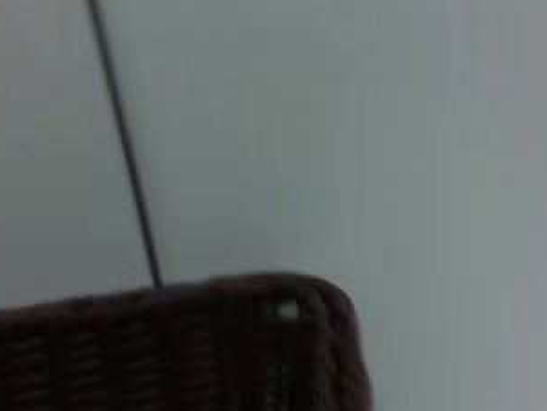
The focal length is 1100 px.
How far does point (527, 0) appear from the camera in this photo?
386 mm

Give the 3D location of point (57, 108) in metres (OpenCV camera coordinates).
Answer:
(-0.080, -0.036, 0.407)

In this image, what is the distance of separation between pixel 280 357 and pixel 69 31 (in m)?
0.145

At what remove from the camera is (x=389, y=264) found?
43.2 centimetres

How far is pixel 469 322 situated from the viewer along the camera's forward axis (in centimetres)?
44.1

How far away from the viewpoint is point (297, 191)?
0.421 m

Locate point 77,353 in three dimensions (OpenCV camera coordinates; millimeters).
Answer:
(-76, 57, 425)

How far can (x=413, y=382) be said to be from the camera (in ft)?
1.488

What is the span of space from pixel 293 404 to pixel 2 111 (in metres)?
0.154

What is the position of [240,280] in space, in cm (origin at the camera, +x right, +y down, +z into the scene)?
(-1.3, 2.9, 42.6)

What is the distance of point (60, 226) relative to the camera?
42.7 cm

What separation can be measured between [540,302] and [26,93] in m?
0.213

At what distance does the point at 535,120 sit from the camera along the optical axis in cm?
40.4

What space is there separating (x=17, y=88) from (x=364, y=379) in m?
0.168

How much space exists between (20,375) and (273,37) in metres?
0.163

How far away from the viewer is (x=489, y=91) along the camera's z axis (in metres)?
0.400

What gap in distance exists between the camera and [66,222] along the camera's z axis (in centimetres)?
42.7

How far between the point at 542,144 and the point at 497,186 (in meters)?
0.023
